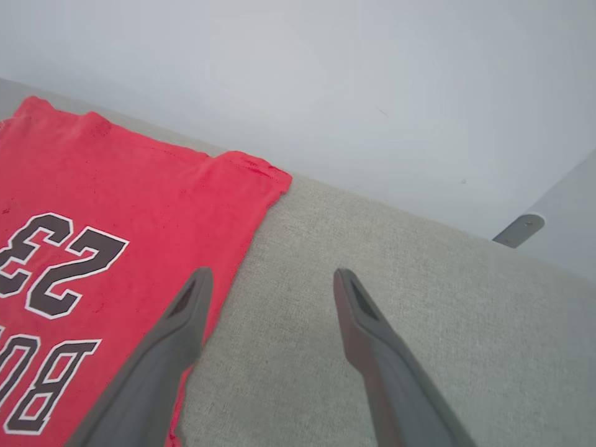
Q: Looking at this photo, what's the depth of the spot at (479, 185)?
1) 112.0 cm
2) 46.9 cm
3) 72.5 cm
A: 2
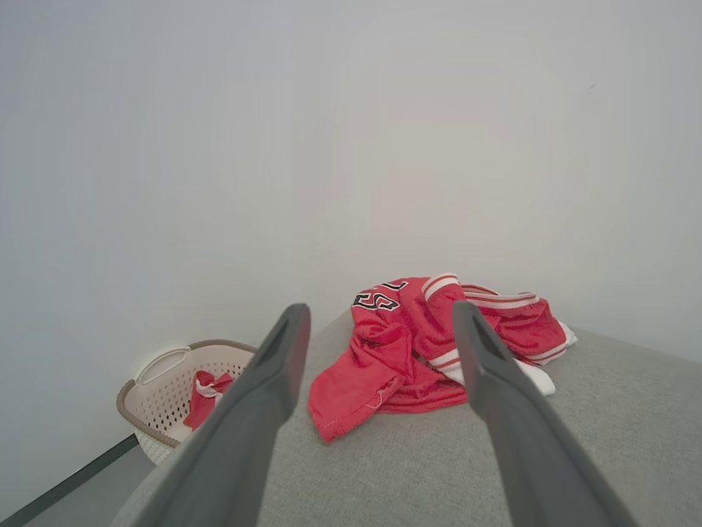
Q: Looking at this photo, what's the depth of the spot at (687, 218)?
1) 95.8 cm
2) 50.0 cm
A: 2
